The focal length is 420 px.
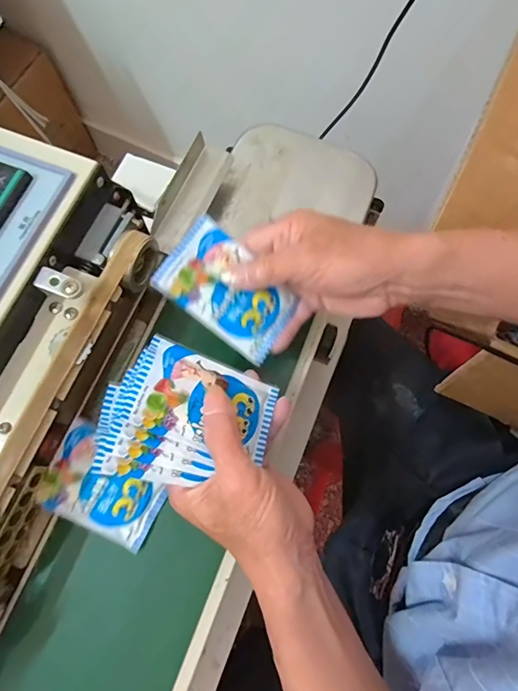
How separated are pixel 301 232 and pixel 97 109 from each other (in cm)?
129.5

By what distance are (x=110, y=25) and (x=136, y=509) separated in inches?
47.34

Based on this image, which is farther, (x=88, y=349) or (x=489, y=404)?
(x=489, y=404)

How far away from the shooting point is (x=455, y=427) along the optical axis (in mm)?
501

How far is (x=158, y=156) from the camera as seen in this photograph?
55.57 inches

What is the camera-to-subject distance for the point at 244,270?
31.0 centimetres

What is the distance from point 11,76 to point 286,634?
1.114 meters

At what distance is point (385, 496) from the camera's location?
0.495 metres

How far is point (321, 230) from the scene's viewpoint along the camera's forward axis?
0.960 ft

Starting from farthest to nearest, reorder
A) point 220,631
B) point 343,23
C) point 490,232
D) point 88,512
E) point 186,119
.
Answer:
point 186,119 > point 343,23 > point 220,631 > point 88,512 > point 490,232

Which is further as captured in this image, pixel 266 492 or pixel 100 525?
pixel 100 525

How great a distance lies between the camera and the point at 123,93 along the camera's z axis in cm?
119.8

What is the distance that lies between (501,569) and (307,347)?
0.704 feet

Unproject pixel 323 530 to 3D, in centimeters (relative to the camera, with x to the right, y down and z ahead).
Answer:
(16.7, 47.8, 109.3)

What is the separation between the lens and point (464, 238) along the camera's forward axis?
0.939 feet

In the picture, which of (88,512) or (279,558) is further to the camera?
(88,512)

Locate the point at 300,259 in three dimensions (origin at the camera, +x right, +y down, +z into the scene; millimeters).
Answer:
(29, -59, 290)

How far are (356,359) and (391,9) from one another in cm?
70.3

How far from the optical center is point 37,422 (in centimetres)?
29.4

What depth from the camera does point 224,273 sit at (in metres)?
0.314

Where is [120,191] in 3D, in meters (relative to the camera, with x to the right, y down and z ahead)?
(-0.118, -0.131, 0.359)

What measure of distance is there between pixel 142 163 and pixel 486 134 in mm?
493

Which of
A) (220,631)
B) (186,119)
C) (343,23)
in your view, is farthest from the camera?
(186,119)
